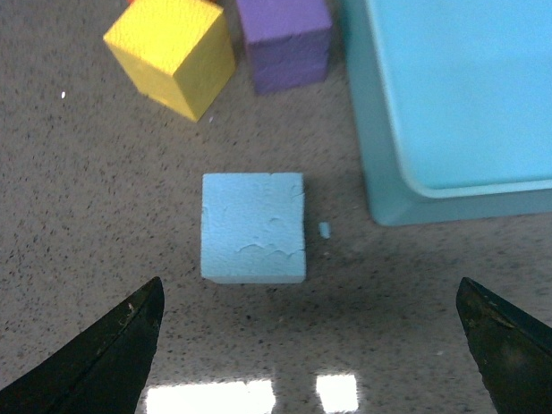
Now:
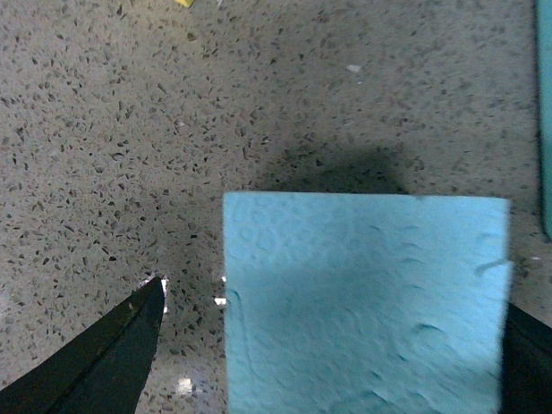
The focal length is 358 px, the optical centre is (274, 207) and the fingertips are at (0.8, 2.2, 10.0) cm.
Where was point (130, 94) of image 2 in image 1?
[167, 159]
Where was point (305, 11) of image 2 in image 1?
[250, 122]
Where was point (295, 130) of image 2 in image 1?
[245, 170]
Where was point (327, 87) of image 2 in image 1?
[260, 154]
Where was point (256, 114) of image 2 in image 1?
[226, 166]
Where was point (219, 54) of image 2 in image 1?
[210, 141]
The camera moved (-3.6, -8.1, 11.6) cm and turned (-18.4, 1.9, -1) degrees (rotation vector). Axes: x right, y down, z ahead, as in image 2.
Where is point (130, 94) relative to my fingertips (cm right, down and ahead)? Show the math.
In image 1: (167, 159)
Lens distortion: small
With the camera's turn undone = (167, 159) rotated by (18.4, -1.9, 1) degrees = (144, 28)
Disparity in y = 28 - 94 = -66 px
Pixels from centre = 28 - 207 = -179 px
Depth = (focal length * move down - pixels from centre * move ahead) / disparity = (358 * (-8.1) - (-179) * 11.6) / (-66) = (-2899.8 - (-2076.4)) / (-66) = -823.4 / (-66) = 12.5 cm
Right of the camera = (x - centre x) * depth / focal length = (130 - 274) * 12.5 / 358 = -5.0 cm
Down from the camera = (y - centre y) * depth / focal length = (94 - 207) * 12.5 / 358 = -3.9 cm
Offset = (right, down, depth) - fingertips = (-5.0, -3.9, 12.5) - (0.8, 2.2, 10.0) = (-5.8, -6.1, 2.5) cm
If I closed now, would that point be between the fingertips? no
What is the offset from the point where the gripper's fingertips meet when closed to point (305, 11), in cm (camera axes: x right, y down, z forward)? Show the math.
In image 1: (250, 122)
Lens distortion: small
With the camera's turn undone = (250, 122) rotated by (18.4, -1.9, 1) degrees = (236, -16)
Disparity in x = 236 - 305 = -69 px
Pixels from centre = 236 - 274 = -38 px
Depth = (focal length * move right - pixels from centre * move ahead) / disparity = (358 * (-3.6) - (-38) * 11.6) / (-69) = (-1288.8 - (-440.8)) / (-69) = -848 / (-69) = 12.3 cm
Right of the camera = (x - centre x) * depth / focal length = (305 - 274) * 12.3 / 358 = 1.1 cm
Down from the camera = (y - centre y) * depth / focal length = (11 - 207) * 12.3 / 358 = -6.7 cm
Offset = (right, down, depth) - fingertips = (1.1, -6.7, 12.3) - (0.8, 2.2, 10.0) = (0.3, -8.9, 2.3) cm
If I closed now, would that point be between the fingertips? no
